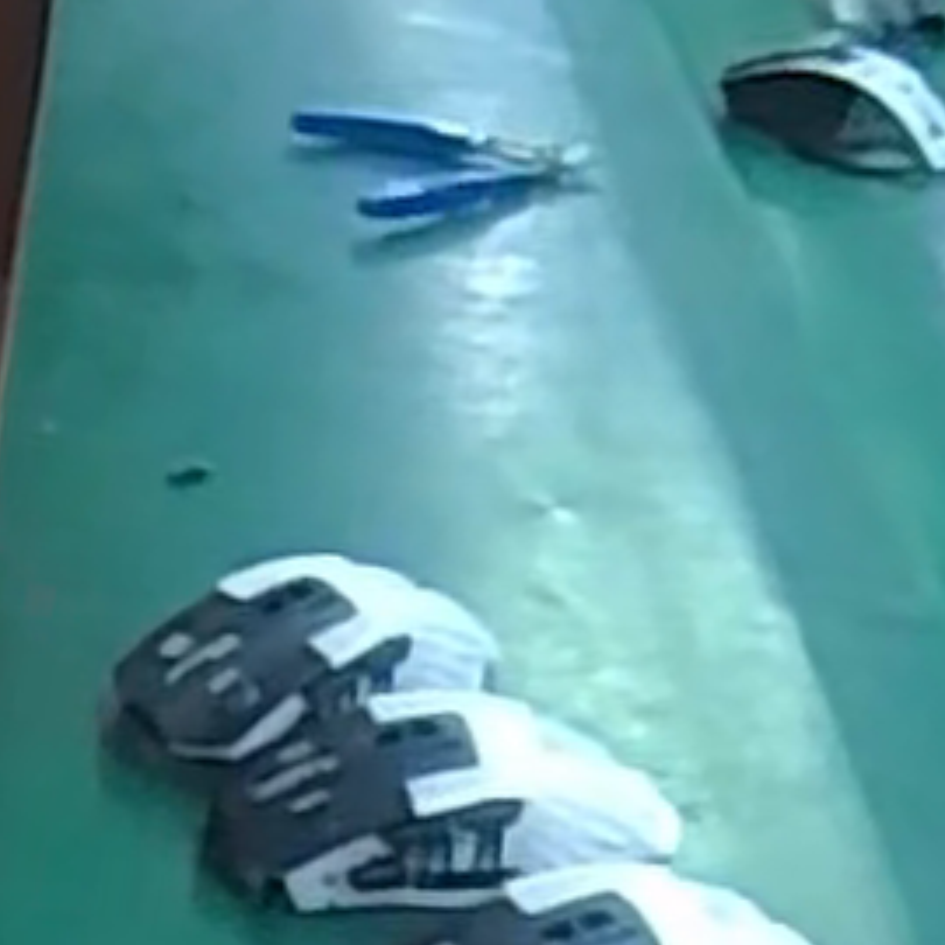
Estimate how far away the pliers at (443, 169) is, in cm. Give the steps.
Opposite edges: (290, 132), (583, 169)
Real size across the view ≈ 12.4 cm
Size in pixels = √((583 − 290)² + (169 − 132)²) = 295 px
Focal length ≈ 2430 px
Distance from the camera = focal length × real size / size in pixels = 2430 × 12.4 / 295 = 102.1 cm
